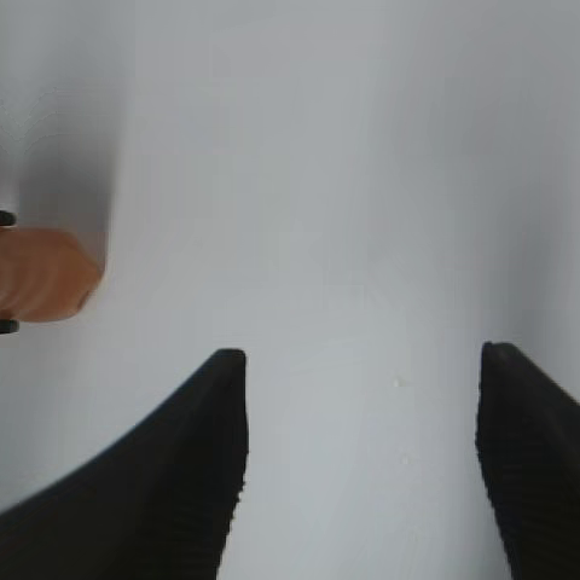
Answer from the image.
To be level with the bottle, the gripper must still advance 22.4 centimetres.
